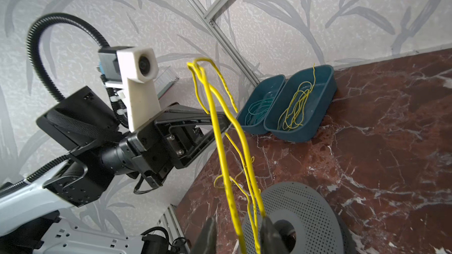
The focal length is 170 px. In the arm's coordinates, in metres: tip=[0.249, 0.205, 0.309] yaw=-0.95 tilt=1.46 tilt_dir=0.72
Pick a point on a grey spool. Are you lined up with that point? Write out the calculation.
Grey spool: at (293, 203)
Spot straight below the gripper: below the image
Offset right in the image ~ -0.046 m
Offset up in the image ~ 0.140 m
Image right, in the arm's axes = (cos(yaw), sin(yaw)) = (cos(-0.95), sin(-0.95)) = (0.582, -0.813)
Image up, in the arm's axes = (-sin(yaw), cos(yaw)) = (0.813, 0.582)
Move = offset right * image right + offset up * image up = -0.046 * (0.582, -0.813) + 0.140 * (0.813, 0.582) = (0.087, 0.119) m
New position = tip + move = (0.249, 0.205) + (0.087, 0.119) = (0.336, 0.324) m
Distance to move = sqrt(0.087**2 + 0.119**2) = 0.147 m
Lined up (within 0.02 m)? 0.147 >= 0.02, so no
